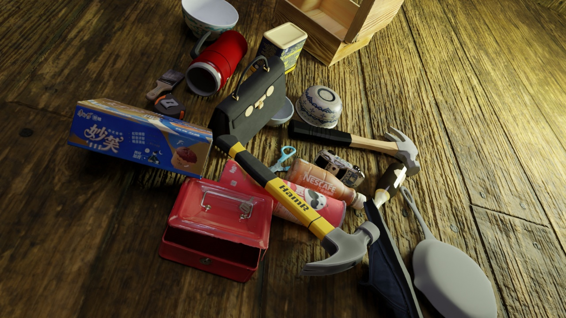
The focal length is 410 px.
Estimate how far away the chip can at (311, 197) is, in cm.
74.2
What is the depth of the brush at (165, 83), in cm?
86.0
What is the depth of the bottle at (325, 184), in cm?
81.2
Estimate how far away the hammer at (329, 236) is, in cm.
67.1
